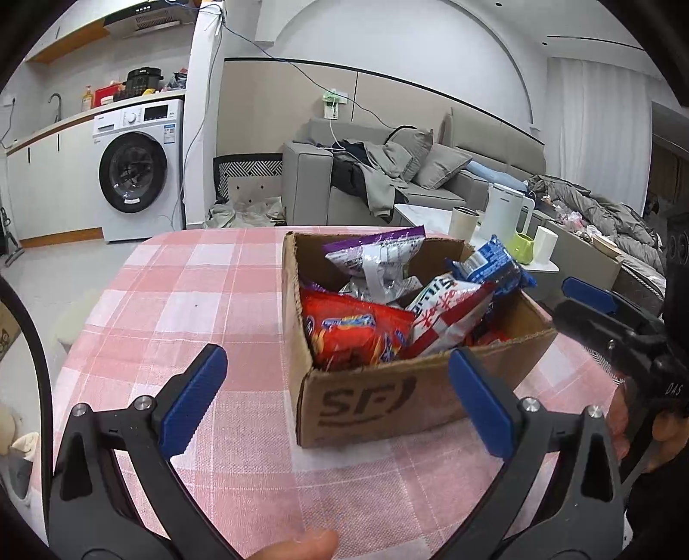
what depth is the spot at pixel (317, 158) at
Around 1.32 metres
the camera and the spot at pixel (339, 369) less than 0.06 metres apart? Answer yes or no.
No
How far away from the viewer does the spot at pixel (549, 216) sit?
Around 1.17 metres
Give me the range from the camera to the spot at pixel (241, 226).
Around 1.65 metres
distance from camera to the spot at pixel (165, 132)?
Around 1.10 metres
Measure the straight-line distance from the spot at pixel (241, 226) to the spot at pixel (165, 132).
Around 0.81 metres
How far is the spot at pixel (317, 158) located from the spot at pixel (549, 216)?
Around 1.40 metres
